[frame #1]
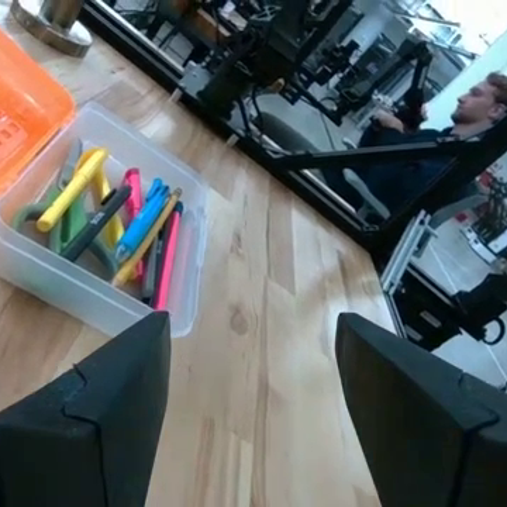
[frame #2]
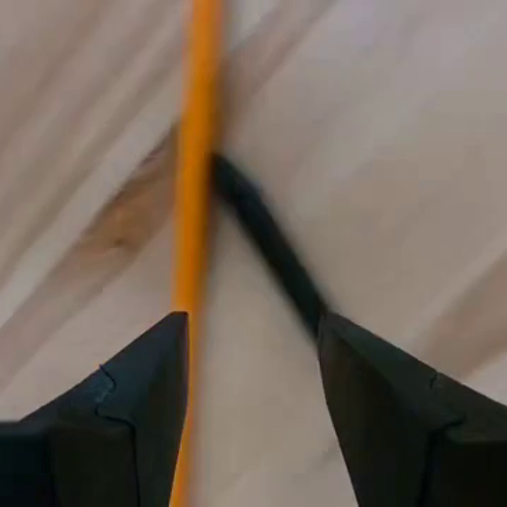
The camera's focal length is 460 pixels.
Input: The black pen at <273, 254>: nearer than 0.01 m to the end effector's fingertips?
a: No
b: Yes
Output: a
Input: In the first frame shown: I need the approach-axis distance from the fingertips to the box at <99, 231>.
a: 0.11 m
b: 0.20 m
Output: b
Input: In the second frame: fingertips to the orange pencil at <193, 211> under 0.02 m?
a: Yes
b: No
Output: b
